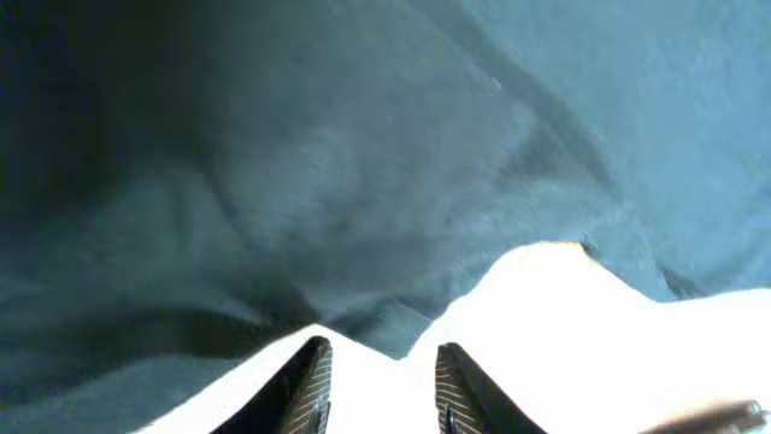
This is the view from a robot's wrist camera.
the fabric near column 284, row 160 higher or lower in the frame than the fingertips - Higher.
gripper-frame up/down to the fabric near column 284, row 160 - Up by 41mm.
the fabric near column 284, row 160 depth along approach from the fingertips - 28mm.
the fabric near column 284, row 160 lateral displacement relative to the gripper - Left by 26mm.
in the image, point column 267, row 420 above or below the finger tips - Below.
